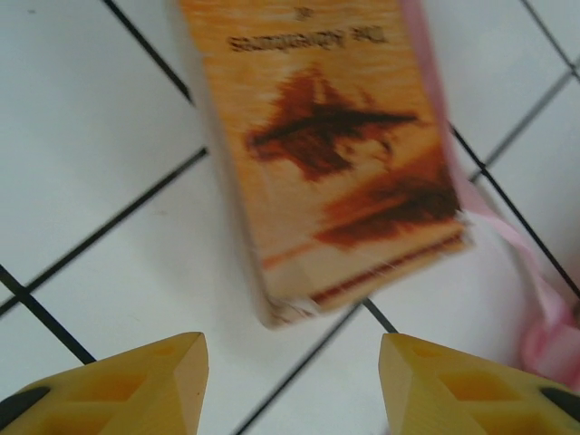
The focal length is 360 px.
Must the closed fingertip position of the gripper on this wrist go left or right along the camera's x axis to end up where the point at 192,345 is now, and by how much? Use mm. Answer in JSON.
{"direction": "left", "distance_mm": 24}

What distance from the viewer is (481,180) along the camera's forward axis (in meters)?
0.193

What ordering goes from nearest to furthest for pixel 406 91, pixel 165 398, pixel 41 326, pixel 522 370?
pixel 165 398 < pixel 41 326 < pixel 406 91 < pixel 522 370

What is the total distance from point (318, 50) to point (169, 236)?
0.099 meters

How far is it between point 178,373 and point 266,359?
0.283 feet

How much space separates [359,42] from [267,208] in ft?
0.287

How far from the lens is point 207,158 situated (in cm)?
15.6

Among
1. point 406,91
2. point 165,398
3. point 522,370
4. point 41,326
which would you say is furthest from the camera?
point 522,370

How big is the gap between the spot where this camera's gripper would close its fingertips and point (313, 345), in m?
0.071

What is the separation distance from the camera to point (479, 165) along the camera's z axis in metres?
0.194

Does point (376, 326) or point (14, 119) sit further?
point (376, 326)

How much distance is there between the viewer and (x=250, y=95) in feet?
0.450

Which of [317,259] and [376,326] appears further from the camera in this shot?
[376,326]

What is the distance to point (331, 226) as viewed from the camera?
14.1cm

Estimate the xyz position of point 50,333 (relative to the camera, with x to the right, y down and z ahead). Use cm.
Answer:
(-9.0, 4.3, 13.4)

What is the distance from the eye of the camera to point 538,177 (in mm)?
204

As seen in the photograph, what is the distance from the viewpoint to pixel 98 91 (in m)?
0.147

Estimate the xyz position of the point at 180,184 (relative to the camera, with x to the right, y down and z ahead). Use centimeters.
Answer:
(-4.6, -1.5, 15.2)

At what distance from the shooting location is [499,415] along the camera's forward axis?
0.191 ft

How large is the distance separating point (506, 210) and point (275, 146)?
140mm

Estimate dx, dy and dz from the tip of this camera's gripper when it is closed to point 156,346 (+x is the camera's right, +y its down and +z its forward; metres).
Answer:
(-0.032, -0.005, -0.011)

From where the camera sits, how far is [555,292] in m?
0.199

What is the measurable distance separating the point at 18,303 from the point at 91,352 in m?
0.032

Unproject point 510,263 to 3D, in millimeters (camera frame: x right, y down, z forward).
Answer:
(121, 24, 194)

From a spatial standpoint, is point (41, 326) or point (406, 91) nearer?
point (41, 326)

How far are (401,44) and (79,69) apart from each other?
140 mm

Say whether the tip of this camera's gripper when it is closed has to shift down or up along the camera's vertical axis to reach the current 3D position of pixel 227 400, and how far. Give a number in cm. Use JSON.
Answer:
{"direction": "down", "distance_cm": 4.1}
